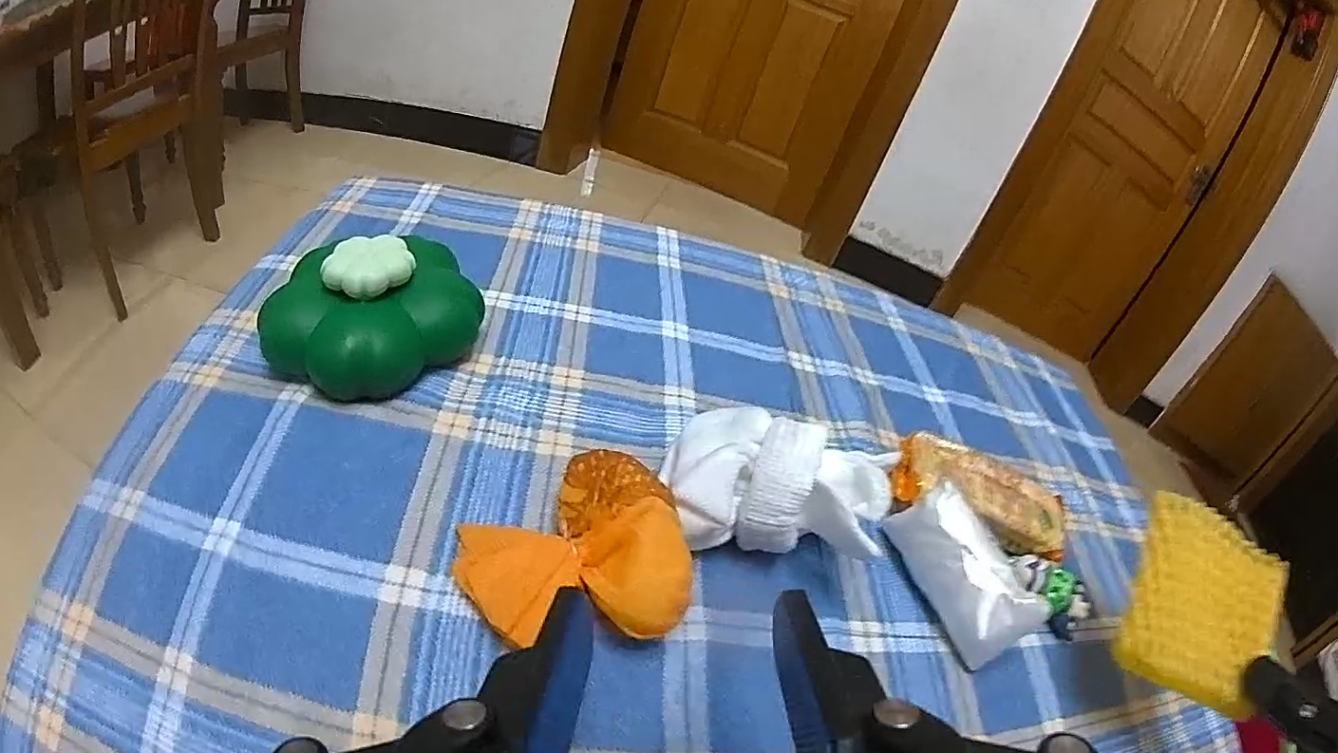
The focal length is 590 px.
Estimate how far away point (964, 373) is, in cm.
34.6
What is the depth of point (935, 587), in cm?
20.1
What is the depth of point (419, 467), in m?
0.185
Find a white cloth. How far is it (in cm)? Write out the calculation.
Location: (746, 475)
Edge pixels: (772, 550), (778, 417)
Size in pixels = √((778 - 772)² + (550 - 417)²) = 133 px
Real size ≈ 4.4 cm
Distance = focal length · real size / size in pixels = 590 · 4.4 / 133 = 19.5 cm
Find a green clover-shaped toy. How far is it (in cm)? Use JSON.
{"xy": [388, 321], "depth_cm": 19.1}
